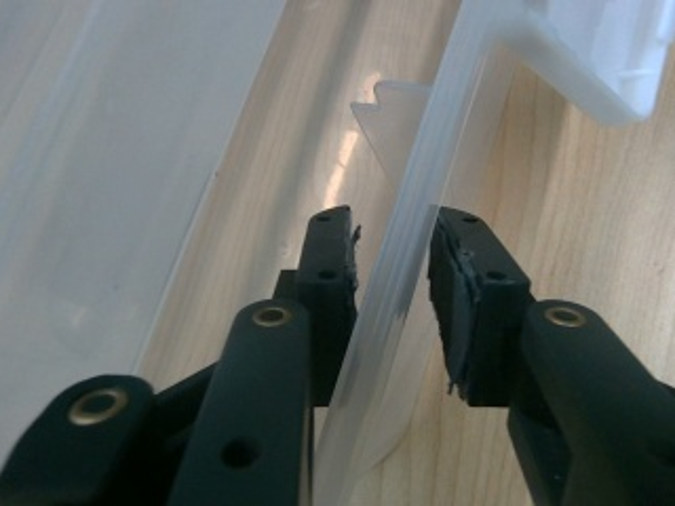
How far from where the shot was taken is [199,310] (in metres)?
0.198

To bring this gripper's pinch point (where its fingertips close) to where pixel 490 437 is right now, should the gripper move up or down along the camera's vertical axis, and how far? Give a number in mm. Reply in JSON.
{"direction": "down", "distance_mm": 60}

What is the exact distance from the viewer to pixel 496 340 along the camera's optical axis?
0.076 meters

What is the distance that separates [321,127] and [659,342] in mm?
152

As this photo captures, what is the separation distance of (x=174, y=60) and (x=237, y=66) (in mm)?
39

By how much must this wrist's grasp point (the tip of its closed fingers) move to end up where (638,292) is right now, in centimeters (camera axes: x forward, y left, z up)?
(3.7, -8.6, -1.1)

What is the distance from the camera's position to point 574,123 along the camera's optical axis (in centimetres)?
17.0

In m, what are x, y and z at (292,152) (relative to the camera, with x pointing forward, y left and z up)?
(0.204, 0.020, 0.044)

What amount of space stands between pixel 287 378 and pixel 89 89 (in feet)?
0.824

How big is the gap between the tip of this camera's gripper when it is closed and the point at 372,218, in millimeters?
75

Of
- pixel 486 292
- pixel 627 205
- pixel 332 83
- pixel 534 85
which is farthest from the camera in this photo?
pixel 332 83

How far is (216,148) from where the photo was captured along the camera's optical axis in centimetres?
21.7

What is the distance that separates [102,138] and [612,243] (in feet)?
0.785

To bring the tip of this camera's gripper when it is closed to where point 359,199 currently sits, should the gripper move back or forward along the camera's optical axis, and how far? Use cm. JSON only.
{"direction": "forward", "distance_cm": 7.7}

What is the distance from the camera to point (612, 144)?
0.163m

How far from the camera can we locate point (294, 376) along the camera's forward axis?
0.062 m

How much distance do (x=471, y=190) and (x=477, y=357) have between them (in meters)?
0.111

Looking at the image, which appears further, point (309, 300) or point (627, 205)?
point (627, 205)

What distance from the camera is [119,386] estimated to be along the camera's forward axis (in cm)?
6.3

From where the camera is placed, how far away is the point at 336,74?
0.208 meters

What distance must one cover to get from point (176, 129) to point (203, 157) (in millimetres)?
24

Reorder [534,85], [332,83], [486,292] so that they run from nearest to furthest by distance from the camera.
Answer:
[486,292] < [534,85] < [332,83]

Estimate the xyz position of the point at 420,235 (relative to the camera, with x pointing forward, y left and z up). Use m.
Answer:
(0.092, -0.017, 0.004)

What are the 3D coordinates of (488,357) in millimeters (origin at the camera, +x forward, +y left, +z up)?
(76, -26, -18)

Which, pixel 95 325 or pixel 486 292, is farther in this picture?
pixel 95 325

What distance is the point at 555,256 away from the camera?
0.160 metres

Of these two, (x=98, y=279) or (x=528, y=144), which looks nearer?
(x=528, y=144)
